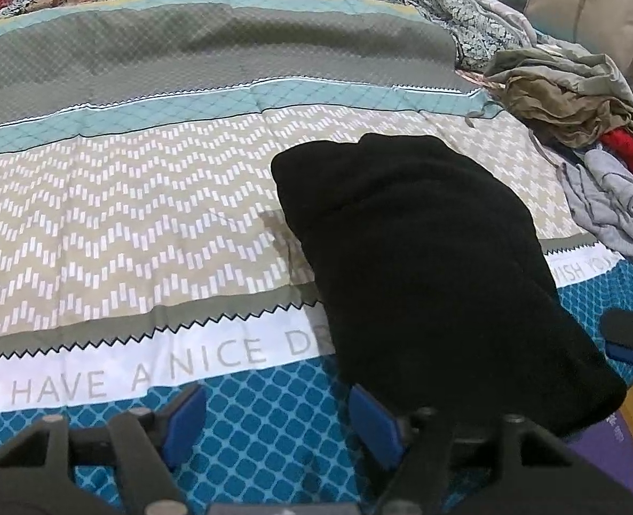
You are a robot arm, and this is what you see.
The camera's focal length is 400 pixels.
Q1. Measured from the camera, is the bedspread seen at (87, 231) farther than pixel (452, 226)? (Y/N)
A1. Y

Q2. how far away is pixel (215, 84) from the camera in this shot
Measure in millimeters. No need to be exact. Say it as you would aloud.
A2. Five hundred sixteen millimetres

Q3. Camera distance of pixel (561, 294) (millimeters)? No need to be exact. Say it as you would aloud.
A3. Three hundred twenty-five millimetres

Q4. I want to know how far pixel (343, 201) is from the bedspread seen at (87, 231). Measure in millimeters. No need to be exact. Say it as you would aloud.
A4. Two hundred thirteen millimetres

